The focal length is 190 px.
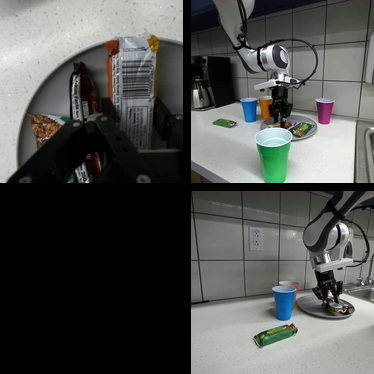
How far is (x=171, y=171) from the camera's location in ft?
0.274

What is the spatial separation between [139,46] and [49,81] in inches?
4.35

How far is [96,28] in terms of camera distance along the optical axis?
20.2 centimetres

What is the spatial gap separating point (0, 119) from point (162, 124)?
0.197 m

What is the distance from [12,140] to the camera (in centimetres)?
23.7

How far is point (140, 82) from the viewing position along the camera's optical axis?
0.490 feet

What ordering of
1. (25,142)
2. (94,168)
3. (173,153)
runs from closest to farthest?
(173,153) → (94,168) → (25,142)

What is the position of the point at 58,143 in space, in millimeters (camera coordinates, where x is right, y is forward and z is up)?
(-18, 102, -28)

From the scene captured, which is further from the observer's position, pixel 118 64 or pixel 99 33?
pixel 99 33

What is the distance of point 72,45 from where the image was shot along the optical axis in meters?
0.210

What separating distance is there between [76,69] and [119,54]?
0.054 metres

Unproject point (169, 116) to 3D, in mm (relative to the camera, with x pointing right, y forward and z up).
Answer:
(55, 131, -18)

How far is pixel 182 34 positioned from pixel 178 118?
0.328 feet

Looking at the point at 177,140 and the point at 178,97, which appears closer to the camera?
the point at 177,140

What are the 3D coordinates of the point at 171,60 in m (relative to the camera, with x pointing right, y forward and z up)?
(0.079, 0.183, 0.031)

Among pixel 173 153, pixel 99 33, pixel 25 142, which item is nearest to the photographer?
pixel 173 153

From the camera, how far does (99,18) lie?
0.201 meters

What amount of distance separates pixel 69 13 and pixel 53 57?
51mm

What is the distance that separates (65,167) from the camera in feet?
0.338

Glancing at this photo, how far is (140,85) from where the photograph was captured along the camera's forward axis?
150 mm

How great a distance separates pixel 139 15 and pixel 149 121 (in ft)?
0.359

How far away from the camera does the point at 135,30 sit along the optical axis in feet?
0.632
